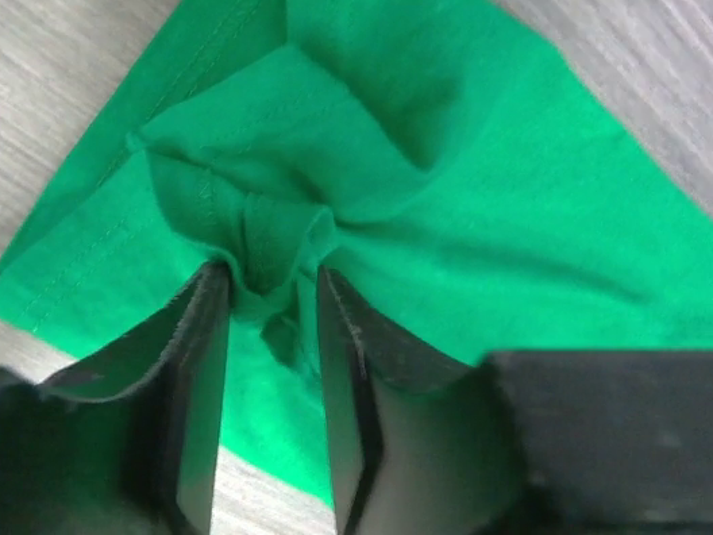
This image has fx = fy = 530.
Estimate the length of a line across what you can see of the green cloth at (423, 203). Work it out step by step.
Actual span ≈ 18.5 cm
Edges: (244, 456), (541, 38)
Apparent span = √((541 - 244)² + (456 - 38)²) = 513 px
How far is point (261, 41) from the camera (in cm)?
16.8
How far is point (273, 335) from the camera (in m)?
0.17
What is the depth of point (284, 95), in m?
0.14
